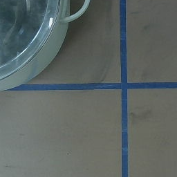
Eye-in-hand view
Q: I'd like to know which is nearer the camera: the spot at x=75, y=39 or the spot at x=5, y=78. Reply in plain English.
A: The spot at x=5, y=78 is closer to the camera.
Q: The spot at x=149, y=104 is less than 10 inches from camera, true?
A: No
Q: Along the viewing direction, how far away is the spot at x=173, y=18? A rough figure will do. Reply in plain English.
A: The spot at x=173, y=18 sits about 20 inches away.
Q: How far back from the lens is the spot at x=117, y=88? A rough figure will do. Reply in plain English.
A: 21 inches or so.
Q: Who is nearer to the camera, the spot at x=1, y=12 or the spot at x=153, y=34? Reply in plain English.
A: the spot at x=1, y=12
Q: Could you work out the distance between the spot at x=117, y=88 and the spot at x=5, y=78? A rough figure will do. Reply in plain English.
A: roughly 8 inches
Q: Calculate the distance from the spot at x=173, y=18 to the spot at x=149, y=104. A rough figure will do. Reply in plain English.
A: About 6 inches apart.
